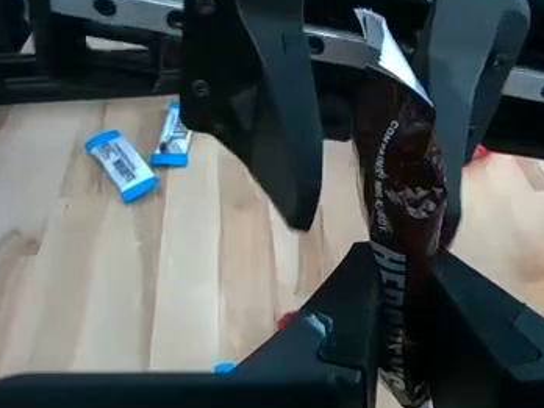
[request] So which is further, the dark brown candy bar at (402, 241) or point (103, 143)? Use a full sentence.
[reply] Seen from the camera, of the dark brown candy bar at (402, 241) and point (103, 143) the further one is point (103, 143).
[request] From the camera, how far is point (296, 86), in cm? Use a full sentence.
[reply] Point (296, 86) has a depth from the camera of 10.9 centimeters.
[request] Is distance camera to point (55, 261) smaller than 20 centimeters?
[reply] no
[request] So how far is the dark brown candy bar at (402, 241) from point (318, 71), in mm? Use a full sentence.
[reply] Point (318, 71) lies at a distance from the dark brown candy bar at (402, 241) of about 91 millimeters.
